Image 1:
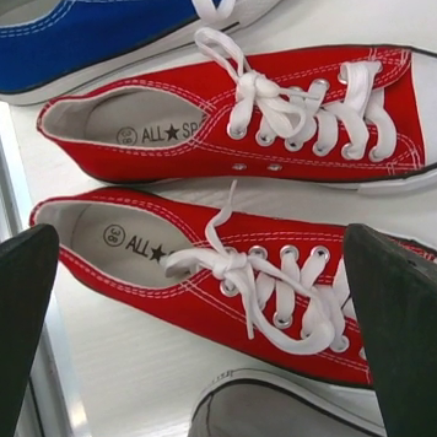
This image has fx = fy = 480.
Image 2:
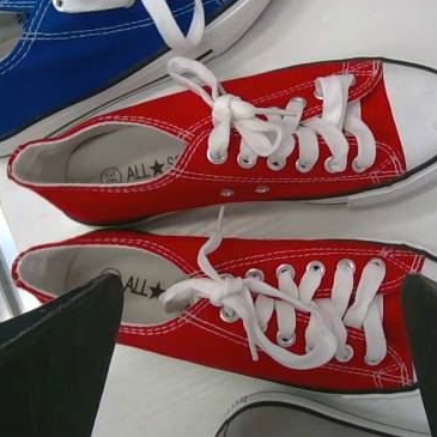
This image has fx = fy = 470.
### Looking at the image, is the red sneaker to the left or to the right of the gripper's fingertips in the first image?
right

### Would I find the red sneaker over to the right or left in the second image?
right

